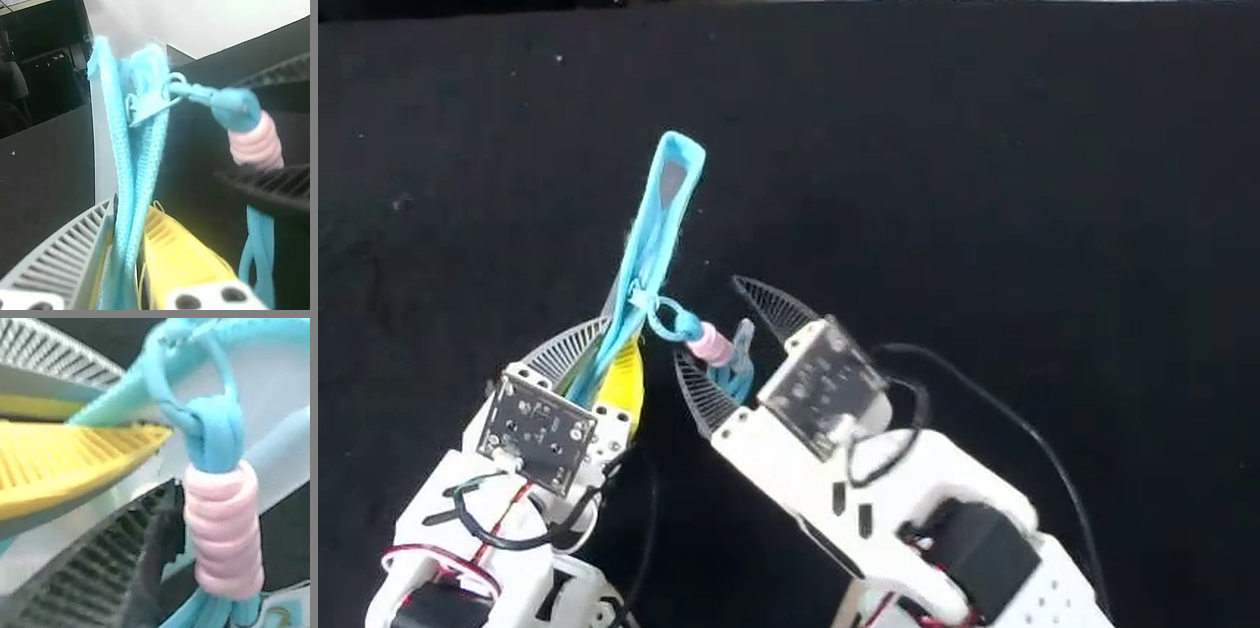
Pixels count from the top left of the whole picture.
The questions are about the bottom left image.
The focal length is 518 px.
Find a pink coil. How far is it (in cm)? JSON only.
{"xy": [223, 531], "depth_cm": 11.9}
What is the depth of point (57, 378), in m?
0.161
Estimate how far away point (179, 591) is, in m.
0.297
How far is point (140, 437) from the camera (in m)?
0.166
